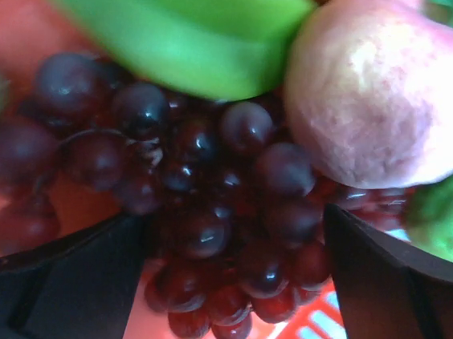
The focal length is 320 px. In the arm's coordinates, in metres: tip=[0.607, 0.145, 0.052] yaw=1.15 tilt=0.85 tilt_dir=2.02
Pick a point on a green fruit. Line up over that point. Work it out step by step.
Green fruit: at (172, 42)
Where the gripper would land: (236, 208)
Offset right in the picture ≈ -0.037 m
Offset up in the picture ≈ 0.069 m
Picture right, in the arm's axes = (cos(yaw), sin(yaw)) = (cos(1.15), sin(1.15)) = (0.408, 0.913)
Picture up, in the arm's axes = (-sin(yaw), cos(yaw)) = (-0.913, 0.408)
Move = offset right × picture right + offset up × picture up = -0.037 × (0.408, 0.913) + 0.069 × (-0.913, 0.408) = (-0.078, -0.006) m
New position = tip + move = (0.607, 0.145) + (-0.078, -0.006) = (0.529, 0.139) m
Distance to move = √((-0.078)² + (-0.006)²) = 0.078 m
Lined up before moving (within 0.02 m)? 0.078 ≥ 0.02, so no
